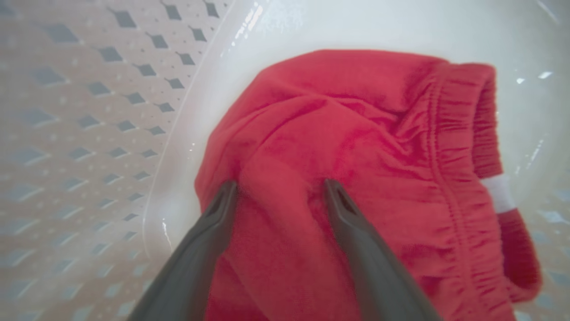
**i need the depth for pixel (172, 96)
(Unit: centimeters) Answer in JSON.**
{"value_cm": 13.0}

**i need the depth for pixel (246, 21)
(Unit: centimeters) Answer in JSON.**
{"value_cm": 13.3}

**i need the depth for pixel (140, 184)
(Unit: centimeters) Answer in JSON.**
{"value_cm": 13.7}

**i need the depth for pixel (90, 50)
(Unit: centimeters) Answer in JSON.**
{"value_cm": 8.0}

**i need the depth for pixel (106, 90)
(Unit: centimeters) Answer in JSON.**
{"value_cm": 9.4}

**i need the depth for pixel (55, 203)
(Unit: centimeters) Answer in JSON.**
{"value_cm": 9.1}

